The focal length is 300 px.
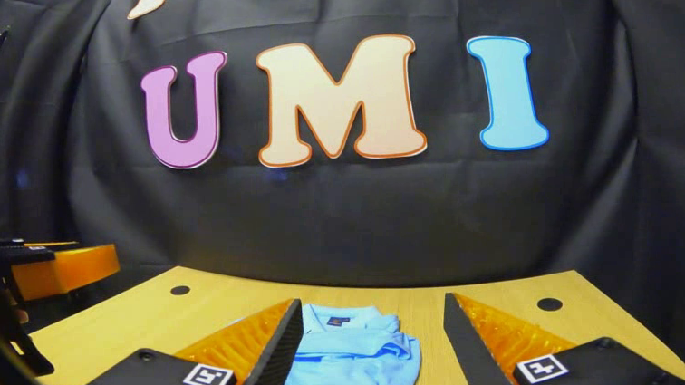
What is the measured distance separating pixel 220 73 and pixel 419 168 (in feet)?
1.69

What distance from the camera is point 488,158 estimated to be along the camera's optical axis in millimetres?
545

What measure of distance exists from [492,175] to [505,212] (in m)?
0.10

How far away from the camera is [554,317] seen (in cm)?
38.3

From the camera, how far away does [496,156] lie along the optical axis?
541 mm

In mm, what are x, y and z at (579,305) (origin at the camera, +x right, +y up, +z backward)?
(456, -271, -385)

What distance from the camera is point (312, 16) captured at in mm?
557

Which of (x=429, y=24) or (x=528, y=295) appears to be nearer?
(x=528, y=295)

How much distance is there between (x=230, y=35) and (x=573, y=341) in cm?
99.2

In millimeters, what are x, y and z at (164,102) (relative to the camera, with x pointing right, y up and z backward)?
(-451, 239, -587)

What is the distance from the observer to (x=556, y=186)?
530 mm

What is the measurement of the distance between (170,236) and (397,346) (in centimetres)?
64.6

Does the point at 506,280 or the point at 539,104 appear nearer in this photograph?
the point at 539,104

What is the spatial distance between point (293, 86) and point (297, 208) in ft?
0.99

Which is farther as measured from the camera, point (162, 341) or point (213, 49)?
point (213, 49)

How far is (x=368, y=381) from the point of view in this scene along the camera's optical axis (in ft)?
1.06

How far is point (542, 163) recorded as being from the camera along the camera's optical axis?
0.53 m

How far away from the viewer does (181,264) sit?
725 millimetres

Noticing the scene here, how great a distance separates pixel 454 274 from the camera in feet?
2.00

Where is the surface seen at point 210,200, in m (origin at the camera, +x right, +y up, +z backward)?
(-0.319, -0.026, -0.647)

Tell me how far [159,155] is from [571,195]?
40.04 inches
